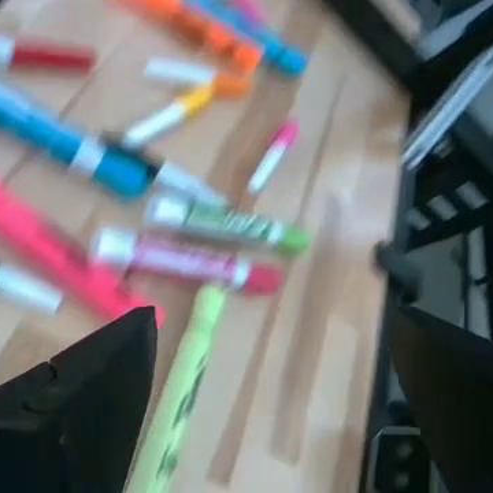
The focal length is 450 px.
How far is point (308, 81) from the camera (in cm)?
41.1
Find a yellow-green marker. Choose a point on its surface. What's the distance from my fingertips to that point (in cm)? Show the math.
Where the fingertips would meet: at (278, 328), depth ~ 11.0 cm
Yellow-green marker: at (184, 386), depth ~ 22.0 cm
Ahead = object depth - fingertip depth = 22.0 - 11.0 = 11.0 cm
Right of the fingertips ~ -3.6 cm
Down from the fingertips ~ 4.8 cm
Total distance = sqrt(ahead**2 + right**2 + down**2) = sqrt(11.0**2 + (-3.6)**2 + 4.8**2) = 12.5 cm
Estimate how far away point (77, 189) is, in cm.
23.8
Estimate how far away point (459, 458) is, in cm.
7.9
